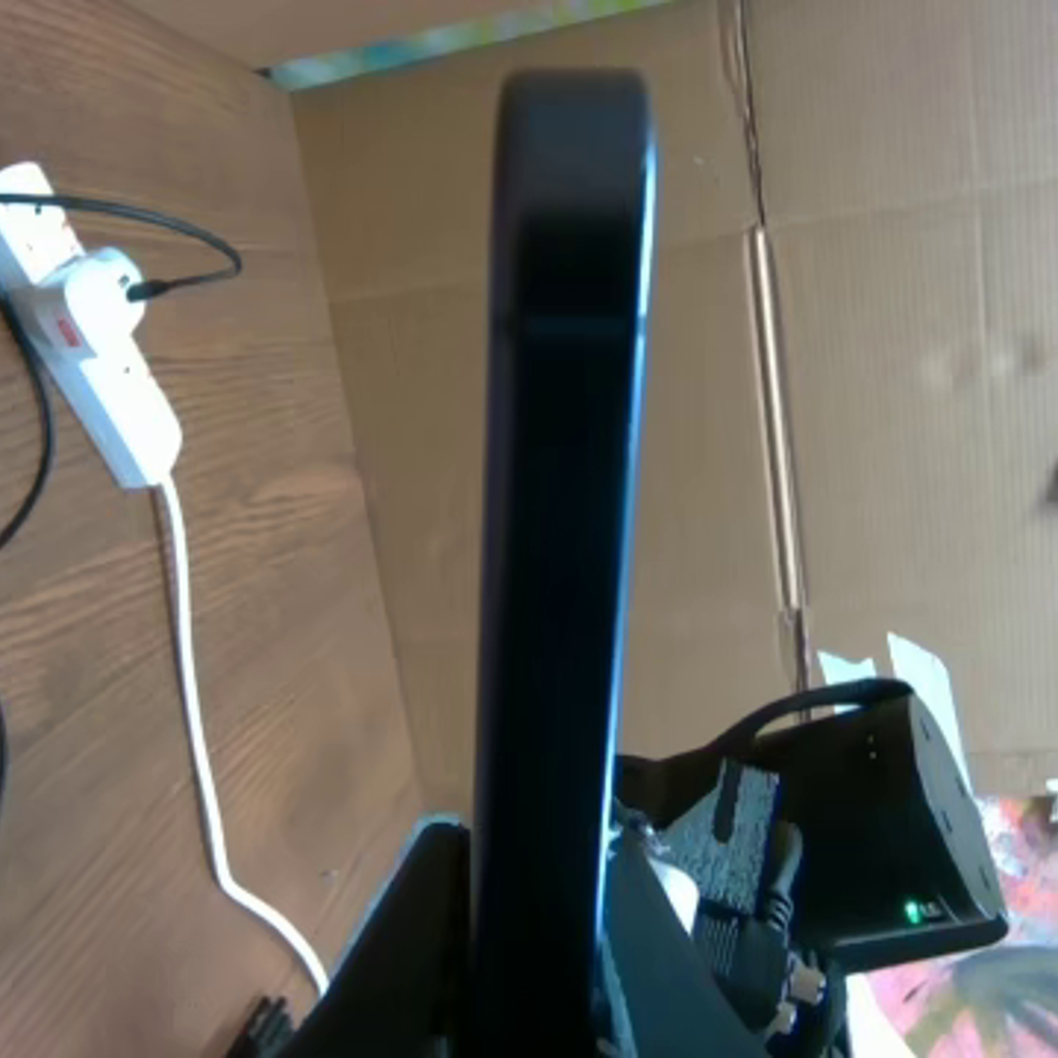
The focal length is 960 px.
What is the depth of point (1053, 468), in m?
0.90
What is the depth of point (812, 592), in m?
0.97
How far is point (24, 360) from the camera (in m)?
0.56
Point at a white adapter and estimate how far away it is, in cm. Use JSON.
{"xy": [66, 283], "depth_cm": 52.8}
